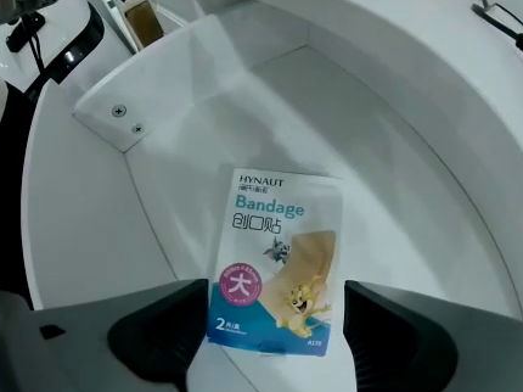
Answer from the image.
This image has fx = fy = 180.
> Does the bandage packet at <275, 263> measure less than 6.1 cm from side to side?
No.
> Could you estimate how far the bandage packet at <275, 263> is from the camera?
Around 12.6 cm.
